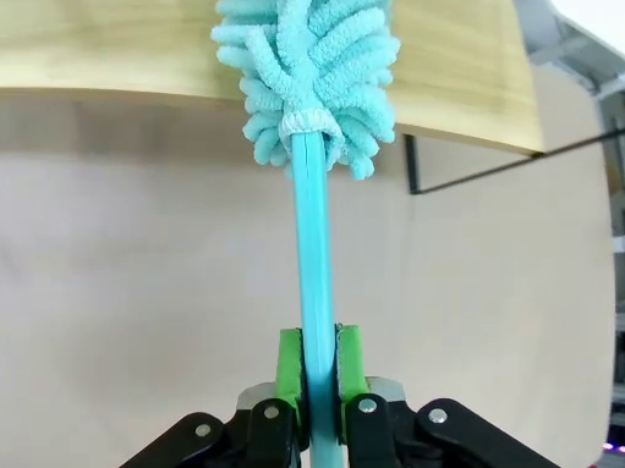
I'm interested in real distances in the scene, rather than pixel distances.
Q: dist point <294, 78> to point <269, 317>?
A: A straight line from point <294, 78> to point <269, 317> would be 25.7 cm long.
Q: Point <365, 244> is how far from the camera?
A: In this image, the depth of point <365, 244> is roughly 40.1 cm.
Q: Is point <269, 317> or point <495, 247> the nearer one?
A: Checking point <269, 317> against point <495, 247>, the one with less depth is point <269, 317>.
Q: Does point <277, 177> lie beyond 30 cm of the camera? Answer yes or no.
A: yes
